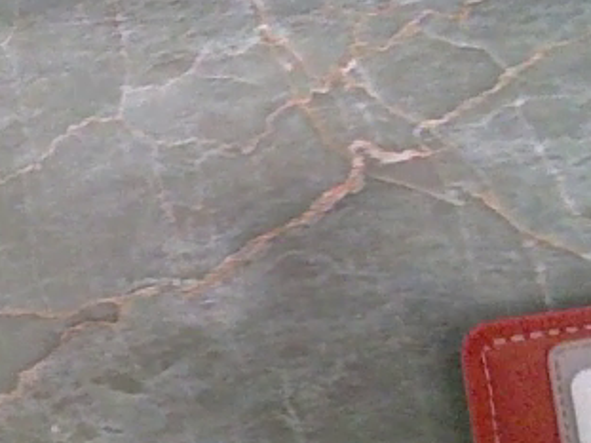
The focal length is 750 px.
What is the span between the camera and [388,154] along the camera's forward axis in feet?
0.47

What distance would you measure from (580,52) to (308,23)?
48 millimetres

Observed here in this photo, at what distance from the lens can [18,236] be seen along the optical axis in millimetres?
143

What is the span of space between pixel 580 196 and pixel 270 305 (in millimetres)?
59

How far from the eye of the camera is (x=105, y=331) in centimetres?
14.2

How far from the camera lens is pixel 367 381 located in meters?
0.14

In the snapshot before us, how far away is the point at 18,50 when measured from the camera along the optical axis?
0.469ft

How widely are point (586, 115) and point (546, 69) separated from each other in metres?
0.01

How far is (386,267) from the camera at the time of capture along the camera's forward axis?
0.14 meters

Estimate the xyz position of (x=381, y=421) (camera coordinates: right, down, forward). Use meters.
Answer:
(0.016, 0.037, 0.142)

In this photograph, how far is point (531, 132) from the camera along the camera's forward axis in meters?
0.14

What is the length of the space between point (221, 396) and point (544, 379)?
58 mm

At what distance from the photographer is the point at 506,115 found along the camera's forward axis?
14.2cm

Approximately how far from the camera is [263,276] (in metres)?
0.14

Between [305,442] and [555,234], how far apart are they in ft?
0.20

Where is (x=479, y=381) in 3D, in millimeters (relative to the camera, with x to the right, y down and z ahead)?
(33, 29, 140)

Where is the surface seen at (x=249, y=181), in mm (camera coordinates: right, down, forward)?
(-9, -7, 142)

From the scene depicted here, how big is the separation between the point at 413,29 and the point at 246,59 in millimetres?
31
